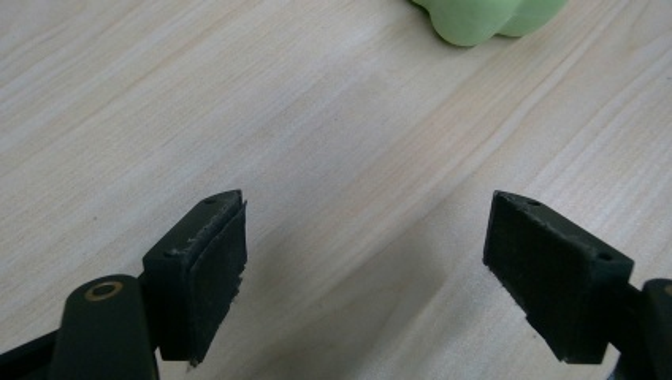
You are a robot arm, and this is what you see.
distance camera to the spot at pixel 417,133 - 5.2 inches
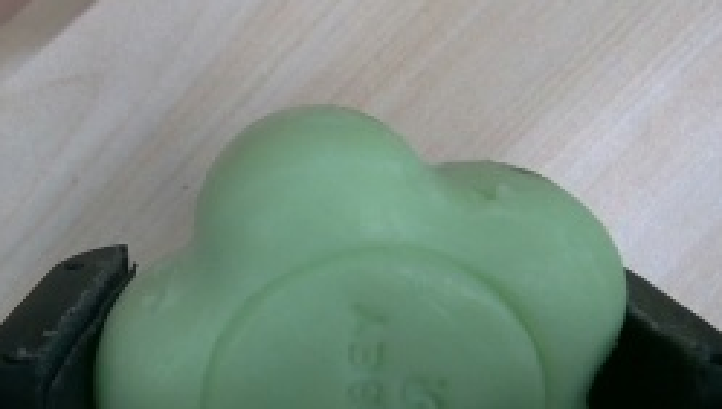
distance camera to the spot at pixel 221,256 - 2.6 inches
